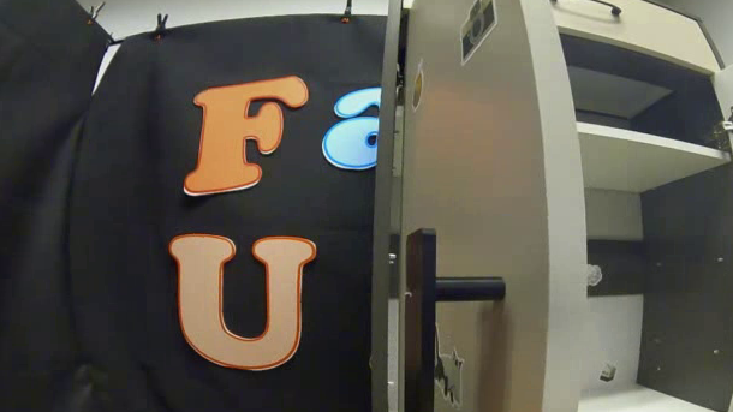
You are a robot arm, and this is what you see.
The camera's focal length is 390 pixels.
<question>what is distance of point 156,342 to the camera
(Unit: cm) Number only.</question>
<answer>62.3</answer>
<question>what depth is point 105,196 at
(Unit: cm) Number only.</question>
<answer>66.6</answer>
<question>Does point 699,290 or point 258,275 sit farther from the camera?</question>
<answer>point 258,275</answer>
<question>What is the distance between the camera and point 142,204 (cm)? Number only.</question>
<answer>67.0</answer>
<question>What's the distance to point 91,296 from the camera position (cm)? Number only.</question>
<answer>62.8</answer>
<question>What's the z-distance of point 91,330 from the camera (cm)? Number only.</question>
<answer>61.5</answer>
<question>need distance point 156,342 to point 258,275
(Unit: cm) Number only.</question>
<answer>26.9</answer>
